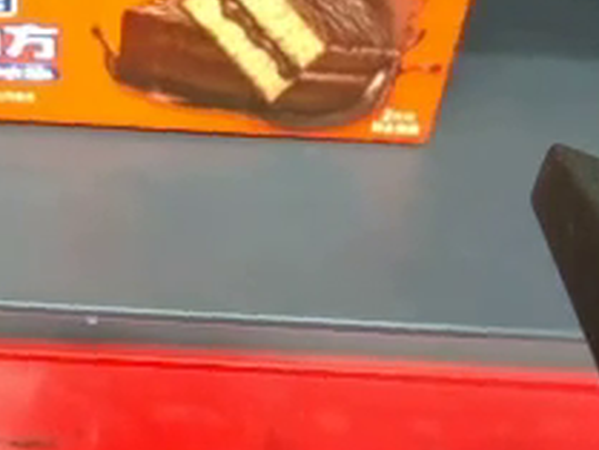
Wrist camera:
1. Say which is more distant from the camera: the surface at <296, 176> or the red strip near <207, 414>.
surface at <296, 176>
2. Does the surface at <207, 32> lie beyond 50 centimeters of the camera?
no
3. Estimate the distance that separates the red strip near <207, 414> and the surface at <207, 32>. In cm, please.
9.9
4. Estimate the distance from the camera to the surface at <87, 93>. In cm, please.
25.4
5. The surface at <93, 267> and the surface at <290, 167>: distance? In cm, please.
6.8
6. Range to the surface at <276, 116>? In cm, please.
26.9
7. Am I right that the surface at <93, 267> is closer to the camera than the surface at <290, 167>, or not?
yes
